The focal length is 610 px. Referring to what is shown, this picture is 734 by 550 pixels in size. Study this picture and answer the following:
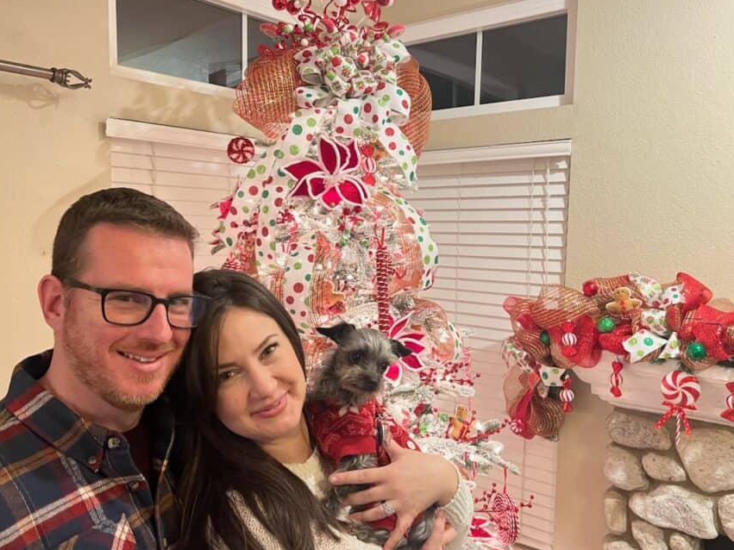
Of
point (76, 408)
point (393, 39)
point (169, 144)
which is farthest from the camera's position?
point (169, 144)

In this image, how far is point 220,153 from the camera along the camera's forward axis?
103 inches

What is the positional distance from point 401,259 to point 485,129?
1.27 metres

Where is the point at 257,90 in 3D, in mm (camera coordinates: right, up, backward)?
(-350, 588, -1960)

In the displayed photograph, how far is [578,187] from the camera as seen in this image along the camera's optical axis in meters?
2.65

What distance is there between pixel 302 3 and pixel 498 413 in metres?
2.02

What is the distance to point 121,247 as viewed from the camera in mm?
960

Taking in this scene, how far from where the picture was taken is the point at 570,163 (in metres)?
2.67

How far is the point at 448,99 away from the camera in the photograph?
3161 millimetres

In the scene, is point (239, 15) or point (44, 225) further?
point (239, 15)

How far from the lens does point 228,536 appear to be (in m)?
0.97

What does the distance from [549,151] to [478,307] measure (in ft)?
2.67

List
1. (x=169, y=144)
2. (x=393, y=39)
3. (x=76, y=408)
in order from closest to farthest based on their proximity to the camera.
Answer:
(x=76, y=408) < (x=393, y=39) < (x=169, y=144)

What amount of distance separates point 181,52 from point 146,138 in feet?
1.60

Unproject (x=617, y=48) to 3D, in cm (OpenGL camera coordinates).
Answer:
(102, 92, -253)

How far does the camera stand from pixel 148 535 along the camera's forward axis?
99 centimetres

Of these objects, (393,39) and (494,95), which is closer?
(393,39)

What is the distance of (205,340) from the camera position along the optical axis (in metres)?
1.07

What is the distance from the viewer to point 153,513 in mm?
1025

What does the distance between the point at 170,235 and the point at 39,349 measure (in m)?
1.40

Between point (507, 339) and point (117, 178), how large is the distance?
1.75 meters

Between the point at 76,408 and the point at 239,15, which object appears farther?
the point at 239,15

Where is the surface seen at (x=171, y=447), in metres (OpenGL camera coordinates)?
(-0.36, -0.32, -1.11)
